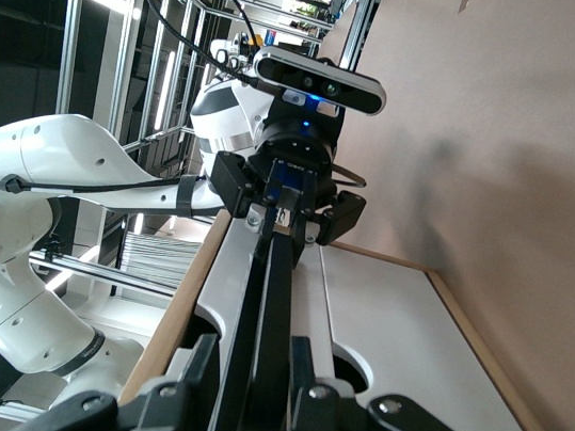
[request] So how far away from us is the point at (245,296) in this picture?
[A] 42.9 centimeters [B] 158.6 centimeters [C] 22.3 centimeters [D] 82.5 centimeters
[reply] C
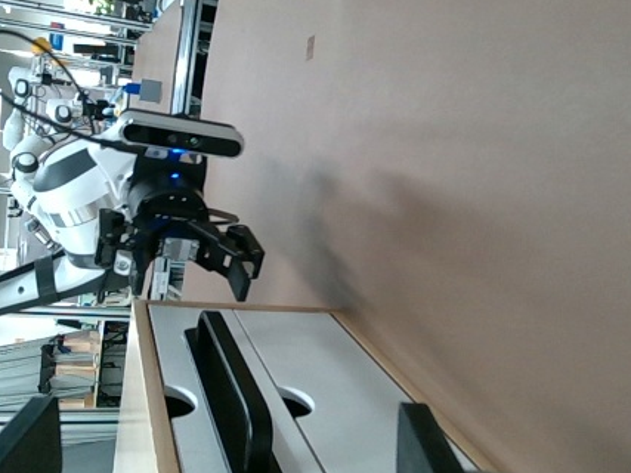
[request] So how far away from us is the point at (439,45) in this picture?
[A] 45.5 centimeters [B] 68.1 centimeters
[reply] A
